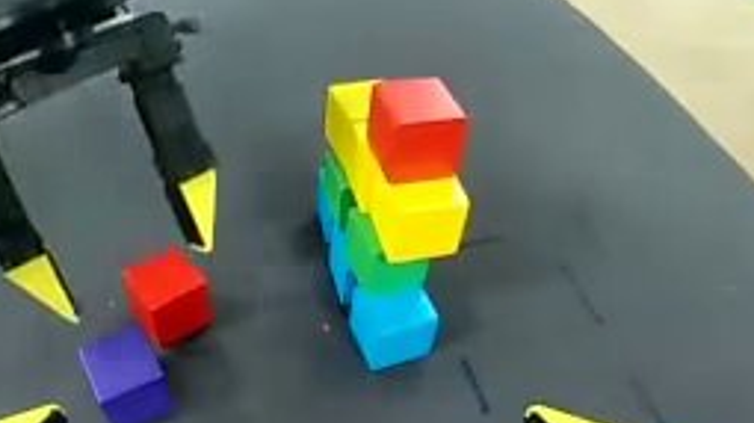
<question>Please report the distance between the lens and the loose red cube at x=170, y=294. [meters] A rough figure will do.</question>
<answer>0.27 m.</answer>
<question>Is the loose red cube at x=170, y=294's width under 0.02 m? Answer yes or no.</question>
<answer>No.</answer>
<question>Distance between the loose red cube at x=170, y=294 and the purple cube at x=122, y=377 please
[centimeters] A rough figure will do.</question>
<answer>5 cm.</answer>
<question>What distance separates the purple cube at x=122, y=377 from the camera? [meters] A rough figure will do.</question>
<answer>0.24 m.</answer>
